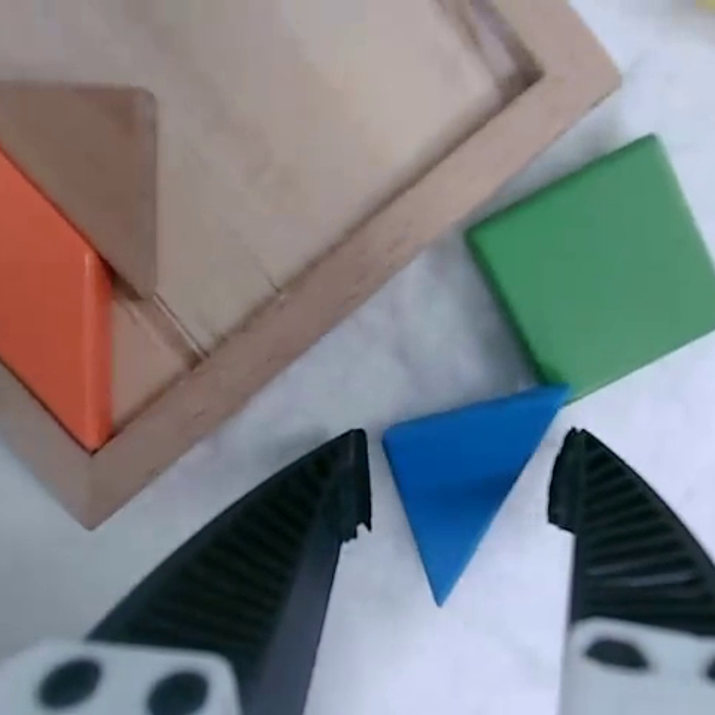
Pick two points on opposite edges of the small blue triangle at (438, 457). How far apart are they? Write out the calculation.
Physical size: about 2.5 cm
Opposite edges: (389, 429), (506, 498)
Size in pixels = sqrt((506 - 389)^2 + (498 - 429)^2) = 136 px
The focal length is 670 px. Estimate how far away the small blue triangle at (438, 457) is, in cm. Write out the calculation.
Distance = focal length * physical size / size in pixels = 670 * 2.5 / 136 = 12.3 cm
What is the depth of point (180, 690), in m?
0.071
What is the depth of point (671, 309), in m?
0.118
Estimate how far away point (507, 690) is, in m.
0.138
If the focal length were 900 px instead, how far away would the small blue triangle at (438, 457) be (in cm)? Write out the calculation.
Distance = focal length * physical size / size in pixels = 900 * 2.5 / 136 = 16.5 cm
